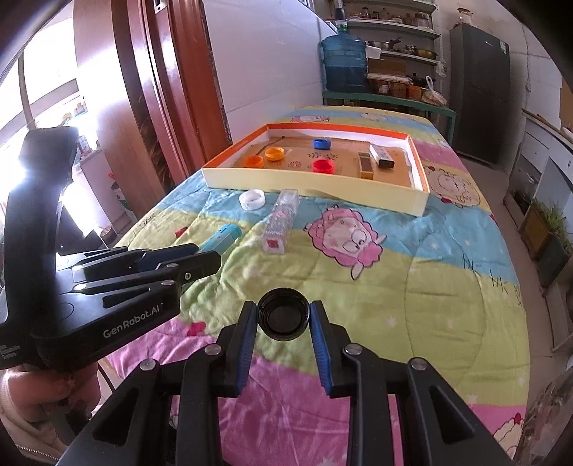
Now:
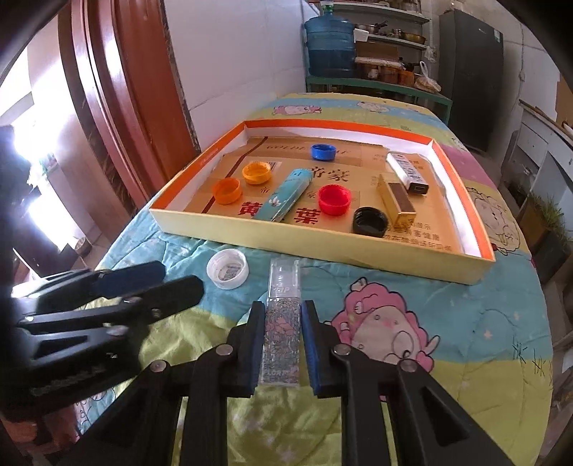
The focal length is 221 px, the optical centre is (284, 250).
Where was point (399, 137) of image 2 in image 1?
[383, 135]
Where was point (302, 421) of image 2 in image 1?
[289, 271]
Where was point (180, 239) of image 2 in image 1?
[220, 190]
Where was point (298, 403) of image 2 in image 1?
[287, 261]
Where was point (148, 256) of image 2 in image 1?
[196, 199]
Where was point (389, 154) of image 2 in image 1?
[371, 145]
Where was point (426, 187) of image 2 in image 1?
[392, 163]
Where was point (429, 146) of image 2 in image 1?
[406, 140]
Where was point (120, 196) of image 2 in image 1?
[161, 179]
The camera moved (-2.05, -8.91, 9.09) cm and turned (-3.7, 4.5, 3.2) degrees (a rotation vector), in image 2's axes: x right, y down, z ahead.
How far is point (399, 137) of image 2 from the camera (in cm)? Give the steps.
In image 1: (383, 135)
Lens distortion: too large to triangulate
Depth by eye ≈ 25.6 cm
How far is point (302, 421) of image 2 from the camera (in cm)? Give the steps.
In image 1: (289, 271)
Lens distortion: too large to triangulate
Depth by eye ≈ 9.5 cm
